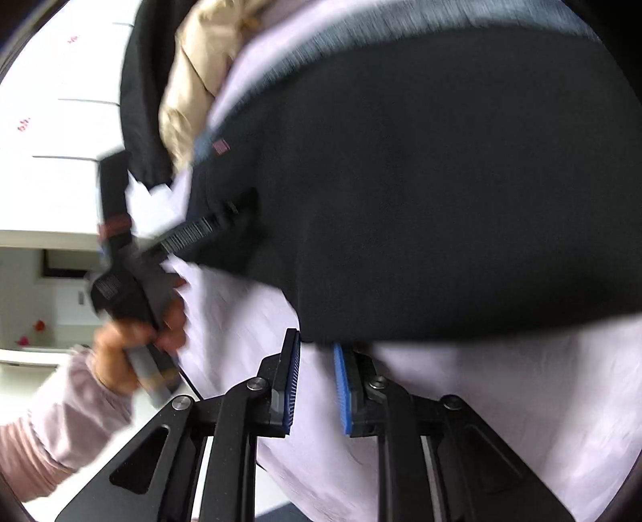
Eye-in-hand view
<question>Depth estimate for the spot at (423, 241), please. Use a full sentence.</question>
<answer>In this image, the depth of the spot at (423, 241) is roughly 7.9 centimeters.</answer>
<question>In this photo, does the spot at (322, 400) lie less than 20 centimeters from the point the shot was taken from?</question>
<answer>Yes.</answer>
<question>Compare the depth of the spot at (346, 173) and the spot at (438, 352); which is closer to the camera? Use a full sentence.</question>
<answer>Of the spot at (346, 173) and the spot at (438, 352), the one in front from the camera's view is the spot at (438, 352).</answer>
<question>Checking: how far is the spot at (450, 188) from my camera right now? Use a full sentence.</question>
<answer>The distance from the camera to the spot at (450, 188) is 7.1 centimeters.</answer>
